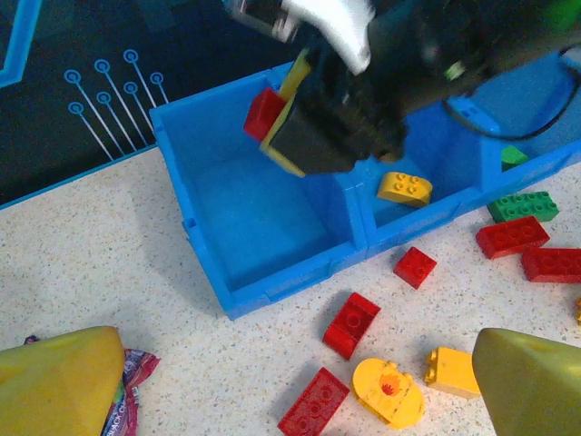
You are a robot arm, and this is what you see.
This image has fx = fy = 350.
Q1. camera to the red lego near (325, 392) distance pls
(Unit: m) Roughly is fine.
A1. around 0.31m

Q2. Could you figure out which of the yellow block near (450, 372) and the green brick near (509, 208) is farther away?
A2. the green brick

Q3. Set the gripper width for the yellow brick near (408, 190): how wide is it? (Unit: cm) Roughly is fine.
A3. around 4cm

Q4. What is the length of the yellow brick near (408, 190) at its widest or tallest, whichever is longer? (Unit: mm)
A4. around 59mm

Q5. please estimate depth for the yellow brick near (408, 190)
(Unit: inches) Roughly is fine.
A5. around 17in

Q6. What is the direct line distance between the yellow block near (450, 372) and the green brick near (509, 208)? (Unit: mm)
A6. around 207mm

